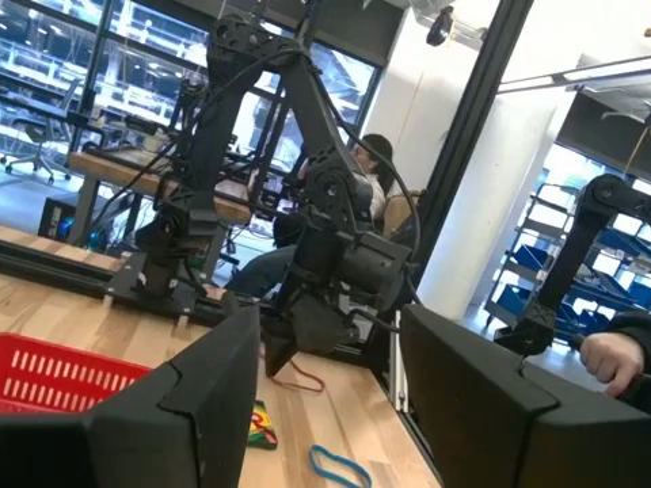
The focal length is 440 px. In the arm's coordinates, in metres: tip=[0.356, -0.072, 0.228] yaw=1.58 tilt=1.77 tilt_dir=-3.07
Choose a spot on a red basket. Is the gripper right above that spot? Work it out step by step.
Red basket: at (26, 374)
Going straight down, the gripper lands: below the image
Error right in the image ≈ -0.187 m
Error up in the image ≈ 0.251 m
Image right, in the arm's axes = (cos(yaw), sin(yaw)) = (cos(1.58), sin(1.58)) = (-0.009, 1.000)
Image up, in the arm's axes = (-sin(yaw), cos(yaw)) = (-1.000, -0.009)
Move = error right × image right + error up × image up = -0.187 × (-0.009, 1.000) + 0.251 × (-1.000, -0.009) = (-0.249, -0.189) m
Target = tip + move = (0.356, -0.072) + (-0.249, -0.189) = (0.107, -0.261) m
Distance to move = √((-0.249)² + (-0.189)²) = 0.313 m
Lined up (within 0.02 m)? 0.313 ≥ 0.02, so no
